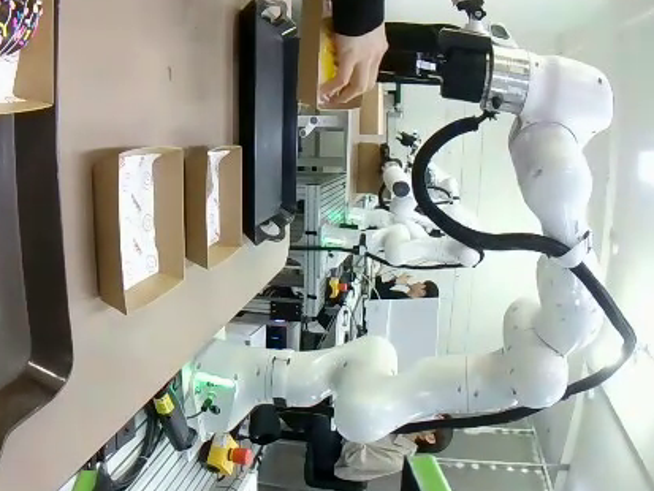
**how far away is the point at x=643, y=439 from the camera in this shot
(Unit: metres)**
2.94 m

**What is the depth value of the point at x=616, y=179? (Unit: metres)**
3.80 m

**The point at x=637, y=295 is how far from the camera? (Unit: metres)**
3.34 m

